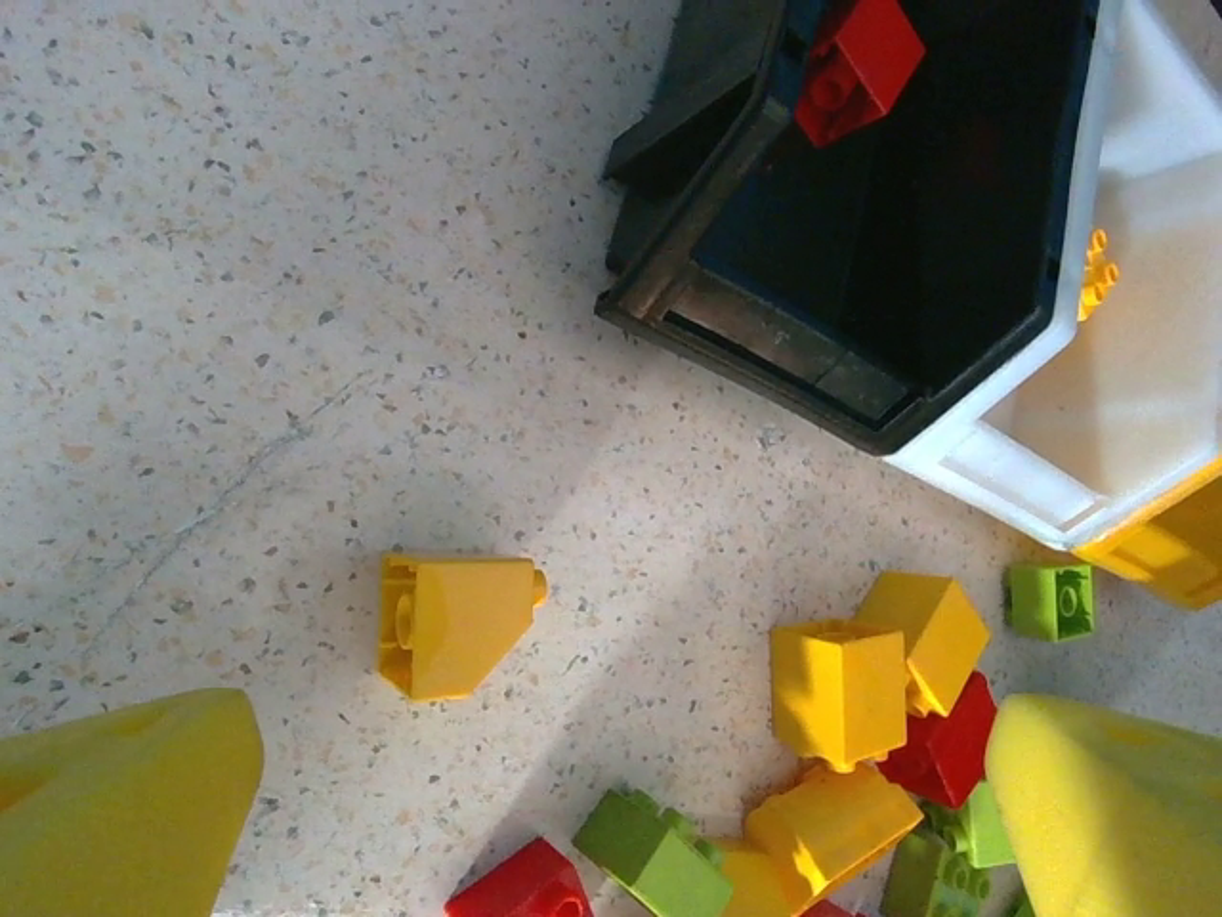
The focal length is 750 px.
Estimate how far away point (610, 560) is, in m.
0.227
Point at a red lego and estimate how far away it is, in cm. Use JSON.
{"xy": [860, 65], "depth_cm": 24.6}
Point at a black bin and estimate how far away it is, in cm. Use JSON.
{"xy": [900, 211], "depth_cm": 27.2}
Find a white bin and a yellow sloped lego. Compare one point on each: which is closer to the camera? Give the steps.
White bin: pixel (1148, 413), depth ≈ 29.4 cm
Yellow sloped lego: pixel (449, 621), depth ≈ 16.8 cm
Comparison: 16.8 < 29.4
Answer: yellow sloped lego
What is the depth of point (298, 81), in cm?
18.6
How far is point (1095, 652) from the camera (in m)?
0.375
